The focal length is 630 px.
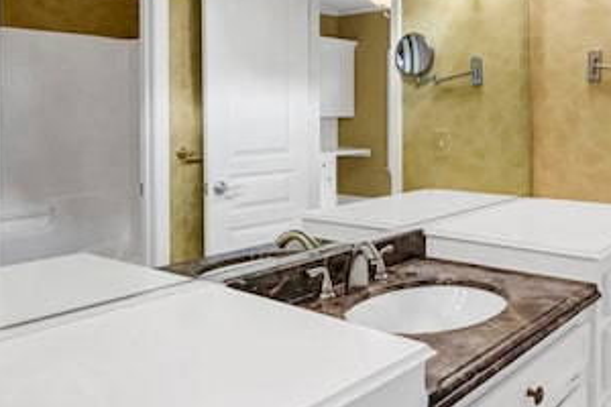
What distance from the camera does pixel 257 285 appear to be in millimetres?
1494

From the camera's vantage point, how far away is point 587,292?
1.53 meters

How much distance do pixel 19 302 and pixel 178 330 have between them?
0.28 meters

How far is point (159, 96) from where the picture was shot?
51.7 inches

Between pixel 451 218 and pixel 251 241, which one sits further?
pixel 451 218

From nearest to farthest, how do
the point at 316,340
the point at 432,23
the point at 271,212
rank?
the point at 316,340, the point at 271,212, the point at 432,23

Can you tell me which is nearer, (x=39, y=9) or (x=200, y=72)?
(x=39, y=9)

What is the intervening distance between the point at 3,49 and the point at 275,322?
0.64 m

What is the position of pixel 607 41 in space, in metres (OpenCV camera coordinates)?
(1.22, -0.65, 2.32)

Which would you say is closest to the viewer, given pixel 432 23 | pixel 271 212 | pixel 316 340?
pixel 316 340

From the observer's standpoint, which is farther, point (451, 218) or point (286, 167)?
point (451, 218)

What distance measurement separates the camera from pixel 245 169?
58.8 inches

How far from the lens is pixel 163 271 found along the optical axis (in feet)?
4.57

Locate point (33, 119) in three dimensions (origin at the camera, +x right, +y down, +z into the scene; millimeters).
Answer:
(-444, -149, 1137)

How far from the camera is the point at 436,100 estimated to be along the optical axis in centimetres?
211

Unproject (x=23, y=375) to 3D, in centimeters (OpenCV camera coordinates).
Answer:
(-39, 24, 101)

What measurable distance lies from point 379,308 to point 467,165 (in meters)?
0.90

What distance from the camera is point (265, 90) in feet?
4.89

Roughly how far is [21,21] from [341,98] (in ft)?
2.64

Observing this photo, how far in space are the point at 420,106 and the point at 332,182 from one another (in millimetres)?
526

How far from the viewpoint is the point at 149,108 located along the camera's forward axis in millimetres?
1300

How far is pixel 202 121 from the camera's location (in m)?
1.39

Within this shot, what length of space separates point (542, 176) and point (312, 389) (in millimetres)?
2022
